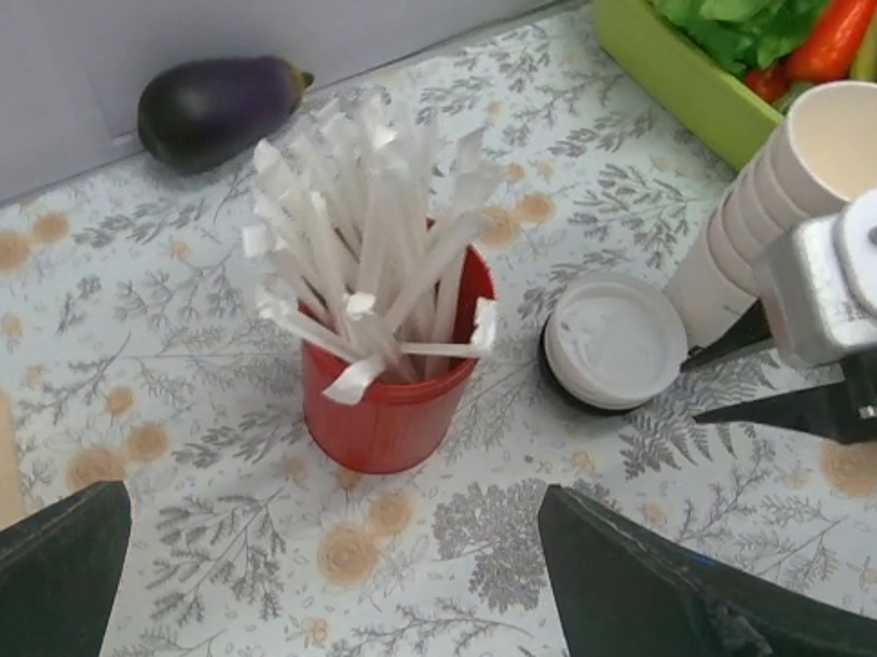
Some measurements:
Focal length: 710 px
<question>Would pulling the white lid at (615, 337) to the left bring it closer to the centre of the photo?</question>
<answer>Yes.</answer>
<question>Sweeping sideways from the photo's centre, which direction gets you to the white lid before you hit the edge, right or left?</question>
<answer>Right.</answer>
